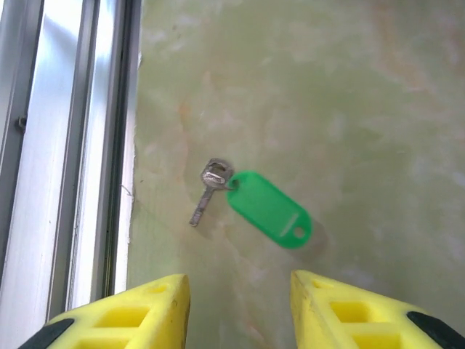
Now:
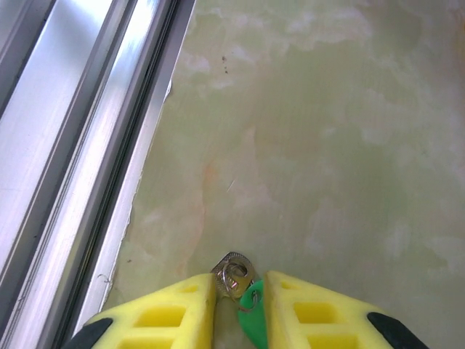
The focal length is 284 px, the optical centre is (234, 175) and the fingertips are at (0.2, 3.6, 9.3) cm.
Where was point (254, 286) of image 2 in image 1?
[233, 177]
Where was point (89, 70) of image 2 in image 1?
[78, 65]
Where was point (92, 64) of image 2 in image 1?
[80, 59]
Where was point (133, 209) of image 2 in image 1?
[135, 146]
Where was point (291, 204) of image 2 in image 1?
[249, 118]
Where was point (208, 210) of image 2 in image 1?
[188, 135]
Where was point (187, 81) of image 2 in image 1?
[151, 50]
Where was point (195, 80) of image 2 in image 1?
[157, 47]
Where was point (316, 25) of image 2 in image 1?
out of view
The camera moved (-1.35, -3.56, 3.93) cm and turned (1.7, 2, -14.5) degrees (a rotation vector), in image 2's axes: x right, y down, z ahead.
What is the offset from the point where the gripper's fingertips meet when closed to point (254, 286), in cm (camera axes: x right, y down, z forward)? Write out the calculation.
In image 1: (233, 177)
Lens distortion: small
With the camera's turn undone = (233, 177) rotated by (-1.7, -2, 14.5) degrees = (222, 184)
Shift in y = 184 - 286 = -102 px
Pixels from centre = 184 - 175 = 9 px
Depth = (focal length · move down - pixels from centre · move ahead) / shift = (284 · (-3.56) - 9 · 3.93) / (-102) = (-1011.04 - 35.37) / (-102) = -1046.41 / (-102) = 10.3 cm
Right of the camera = (x - centre x) · depth / focal length = (254 - 234) · 10.3 / 284 = 0.7 cm
Down from the camera = (y - centre y) · depth / focal length = (286 - 175) · 10.3 / 284 = 4.0 cm
From the fingertips = (right, down, depth) - fingertips = (0.7, 4.0, 10.3) - (0.2, 3.6, 9.3) = (0.5, 0.4, 1.0) cm
Would closing now pinch that exact spot? maybe
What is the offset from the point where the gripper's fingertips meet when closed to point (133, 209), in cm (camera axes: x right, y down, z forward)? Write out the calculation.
In image 1: (135, 146)
Lens distortion: small
With the camera's turn undone = (135, 146) rotated by (-1.7, -2, 14.5) degrees = (134, 129)
Shift in y = 129 - 209 = -80 px
Pixels from centre = 129 - 175 = -46 px
Depth = (focal length · move down - pixels from centre · move ahead) / shift = (284 · (-3.56) - (-46) · 3.93) / (-80) = (-1011.04 - (-180.78)) / (-80) = -830.26 / (-80) = 10.4 cm
Right of the camera = (x - centre x) · depth / focal length = (133 - 234) · 10.4 / 284 = -3.7 cm
Down from the camera = (y - centre y) · depth / focal length = (209 - 175) · 10.4 / 284 = 1.2 cm
From the fingertips = (right, down, depth) - fingertips = (-3.7, 1.2, 10.4) - (0.2, 3.6, 9.3) = (-3.9, -2.4, 1.1) cm
Would closing now pinch that exact spot? no
